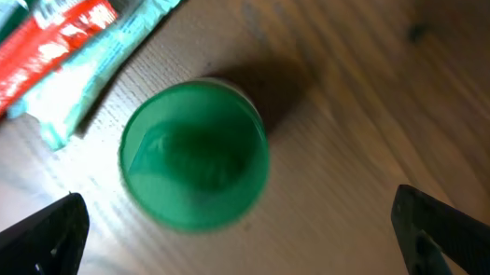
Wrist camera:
1. Does the hand have to go higher or lower in its camera image to point at the red stick packet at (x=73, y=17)?
up
2. how far do I still have to push forward to be even with the red stick packet
Answer in inches. Just the number.
3.8
3. How far apart sideways are the gripper tips and the red stick packet, and in what direction (inches)? Just the number. Count left as positive.
3.5
